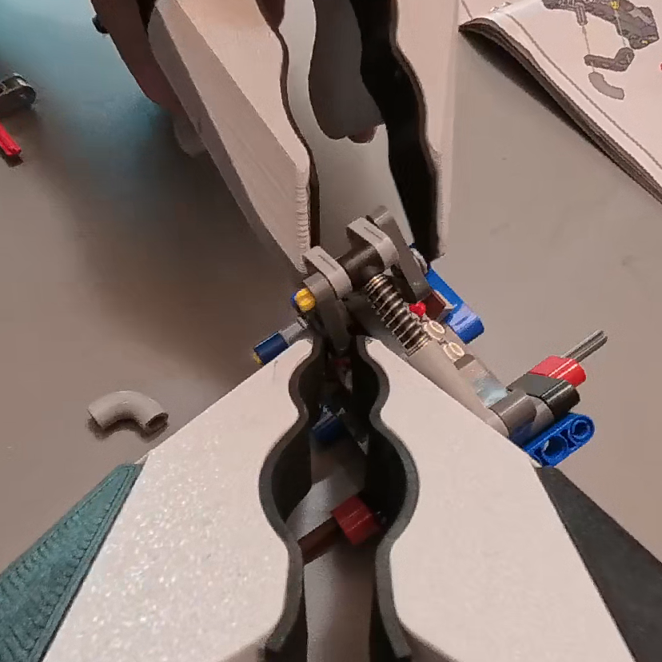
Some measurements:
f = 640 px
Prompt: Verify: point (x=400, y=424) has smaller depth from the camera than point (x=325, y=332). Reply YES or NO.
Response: YES.

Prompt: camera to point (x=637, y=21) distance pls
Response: Its depth is about 271 millimetres.

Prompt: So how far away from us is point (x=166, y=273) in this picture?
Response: I'd estimate 208 millimetres.

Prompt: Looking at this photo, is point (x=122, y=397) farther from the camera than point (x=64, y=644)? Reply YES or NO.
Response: YES.

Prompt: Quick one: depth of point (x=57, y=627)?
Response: Depth: 68 millimetres.

